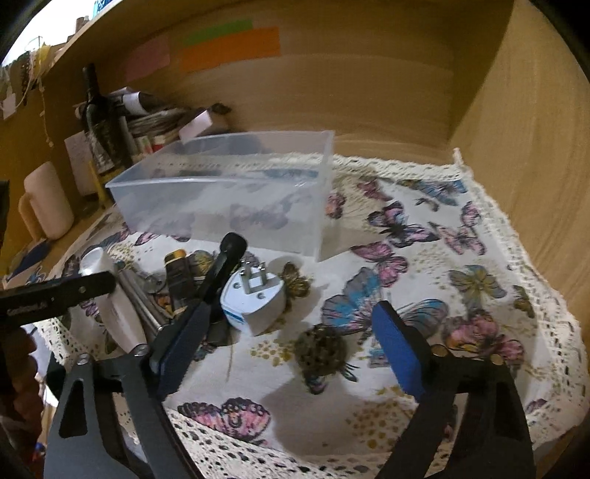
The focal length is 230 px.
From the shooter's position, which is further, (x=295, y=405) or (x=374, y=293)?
(x=374, y=293)

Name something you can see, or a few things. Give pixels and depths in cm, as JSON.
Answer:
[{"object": "plug adapter", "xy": [254, 299], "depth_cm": 14.0}]

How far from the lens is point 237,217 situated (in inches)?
7.68

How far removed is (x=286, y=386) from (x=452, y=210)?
29.1 centimetres

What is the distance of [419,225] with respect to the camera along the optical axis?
22.7cm

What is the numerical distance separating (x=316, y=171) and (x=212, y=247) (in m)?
0.202

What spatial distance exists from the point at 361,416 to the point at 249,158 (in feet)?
1.221

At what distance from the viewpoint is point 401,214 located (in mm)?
246

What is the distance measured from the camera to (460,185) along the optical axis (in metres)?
0.272

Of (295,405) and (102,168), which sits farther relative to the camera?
(102,168)

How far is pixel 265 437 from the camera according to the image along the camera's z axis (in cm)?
9.2

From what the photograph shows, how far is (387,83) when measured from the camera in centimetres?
29.7

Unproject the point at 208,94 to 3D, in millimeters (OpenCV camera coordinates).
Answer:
(-165, -303, 369)

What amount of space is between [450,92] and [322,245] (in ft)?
1.252

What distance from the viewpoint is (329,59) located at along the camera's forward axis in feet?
0.960

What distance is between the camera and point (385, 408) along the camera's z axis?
0.098 meters

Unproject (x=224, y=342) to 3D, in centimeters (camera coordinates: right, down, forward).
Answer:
(-4.4, 6.7, 14.1)
